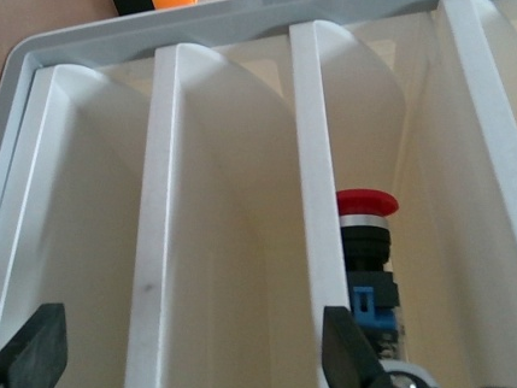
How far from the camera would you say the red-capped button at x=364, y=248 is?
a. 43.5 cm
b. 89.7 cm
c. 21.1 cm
c
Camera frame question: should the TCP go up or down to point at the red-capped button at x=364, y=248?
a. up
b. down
a
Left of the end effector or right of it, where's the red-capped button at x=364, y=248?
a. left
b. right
b
